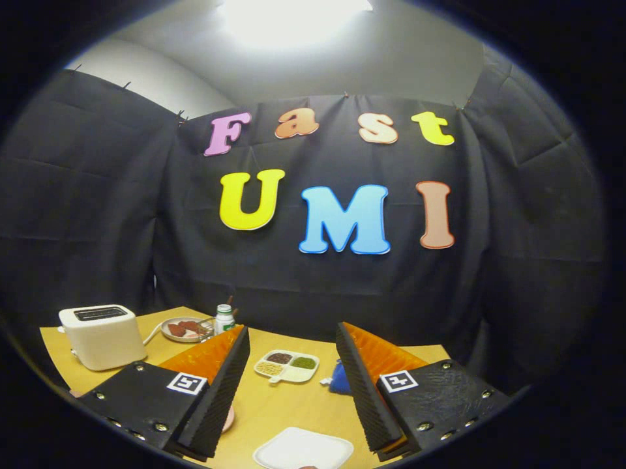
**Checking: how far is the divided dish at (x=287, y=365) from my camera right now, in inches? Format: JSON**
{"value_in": 18.3}

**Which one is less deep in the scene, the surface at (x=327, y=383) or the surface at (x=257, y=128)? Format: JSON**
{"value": "surface at (x=327, y=383)"}

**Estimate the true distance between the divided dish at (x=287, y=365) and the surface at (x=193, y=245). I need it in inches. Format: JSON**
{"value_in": 31.3}

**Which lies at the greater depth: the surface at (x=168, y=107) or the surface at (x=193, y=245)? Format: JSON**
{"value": "surface at (x=168, y=107)"}

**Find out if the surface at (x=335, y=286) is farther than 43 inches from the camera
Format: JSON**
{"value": false}

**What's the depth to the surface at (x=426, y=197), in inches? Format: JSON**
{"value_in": 32.0}

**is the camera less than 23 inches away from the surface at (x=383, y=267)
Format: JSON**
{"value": false}

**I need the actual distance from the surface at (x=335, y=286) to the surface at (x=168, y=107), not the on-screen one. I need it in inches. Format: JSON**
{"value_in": 79.2}

